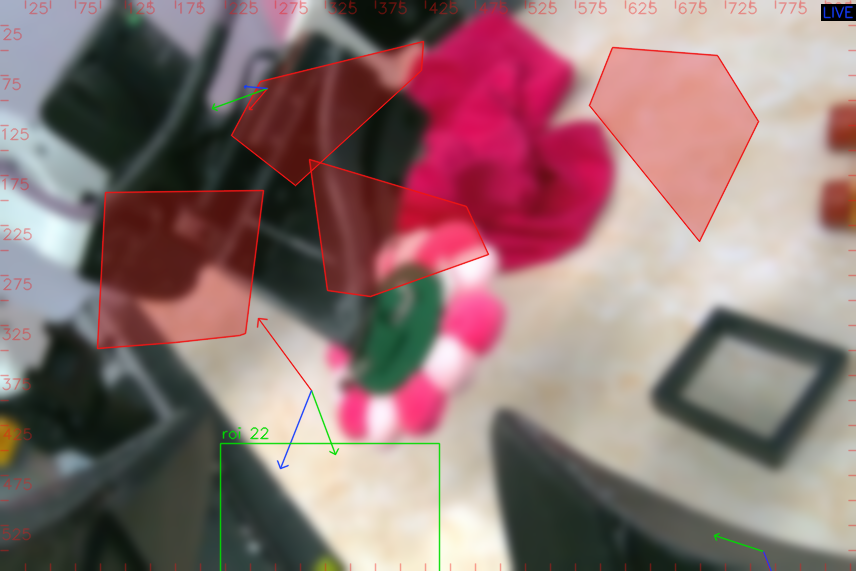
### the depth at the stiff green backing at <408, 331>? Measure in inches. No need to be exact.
~7 in

